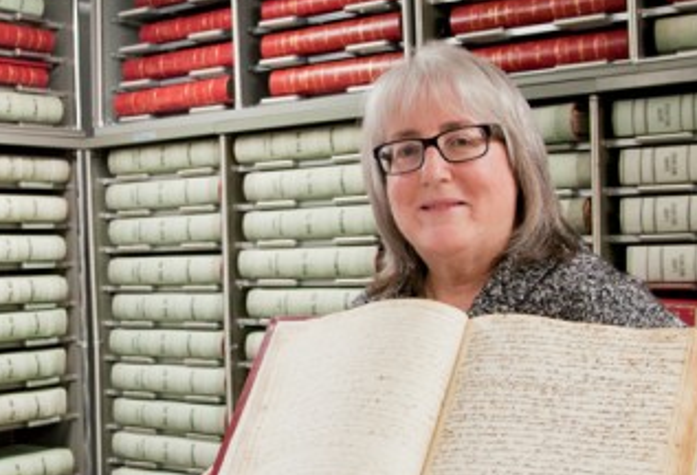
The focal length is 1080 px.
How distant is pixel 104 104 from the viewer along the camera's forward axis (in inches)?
219

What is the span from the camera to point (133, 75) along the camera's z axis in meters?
5.54

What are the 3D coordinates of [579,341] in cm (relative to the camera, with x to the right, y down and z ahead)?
(24, 11, 113)

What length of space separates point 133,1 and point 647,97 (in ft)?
9.52

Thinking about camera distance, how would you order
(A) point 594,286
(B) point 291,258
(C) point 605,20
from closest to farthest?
1. (A) point 594,286
2. (C) point 605,20
3. (B) point 291,258

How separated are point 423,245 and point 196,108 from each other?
146 inches

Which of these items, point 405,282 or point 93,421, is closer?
point 405,282

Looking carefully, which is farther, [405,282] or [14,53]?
[14,53]

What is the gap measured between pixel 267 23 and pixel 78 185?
4.48 feet

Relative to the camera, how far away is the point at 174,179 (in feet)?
17.4

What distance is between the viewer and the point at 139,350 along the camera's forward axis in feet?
17.4

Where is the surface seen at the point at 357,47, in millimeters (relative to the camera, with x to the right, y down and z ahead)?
(35, -810, 4692)

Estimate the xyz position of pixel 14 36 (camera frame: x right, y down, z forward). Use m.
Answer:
(-1.62, -0.97, 5.26)

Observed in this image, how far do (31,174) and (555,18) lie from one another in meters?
2.63

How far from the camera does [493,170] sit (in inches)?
65.1

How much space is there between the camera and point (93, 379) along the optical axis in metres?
5.50

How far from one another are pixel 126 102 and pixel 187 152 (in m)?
0.48

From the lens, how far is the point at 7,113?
5.16 m

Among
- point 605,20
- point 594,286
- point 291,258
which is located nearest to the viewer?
point 594,286

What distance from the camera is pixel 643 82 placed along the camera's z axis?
3.92m

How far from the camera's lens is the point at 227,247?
5.00 metres

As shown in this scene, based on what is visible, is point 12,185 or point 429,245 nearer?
point 429,245

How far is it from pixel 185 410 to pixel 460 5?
7.39ft
